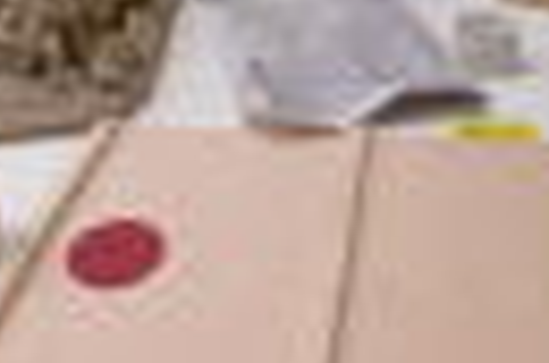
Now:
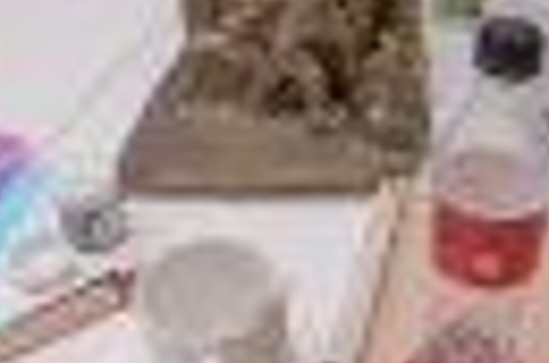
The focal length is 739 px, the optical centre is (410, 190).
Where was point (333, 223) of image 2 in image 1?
[62, 153]
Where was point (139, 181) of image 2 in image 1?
out of view
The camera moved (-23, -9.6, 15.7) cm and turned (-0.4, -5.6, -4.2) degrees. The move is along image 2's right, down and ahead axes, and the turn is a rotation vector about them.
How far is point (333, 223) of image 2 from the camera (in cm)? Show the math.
In image 1: (62, 153)
Lens distortion: too large to triangulate
Depth ~ 59.7 cm
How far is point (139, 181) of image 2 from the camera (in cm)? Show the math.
In image 1: out of view, so can't triangulate
Depth ~ 59.7 cm
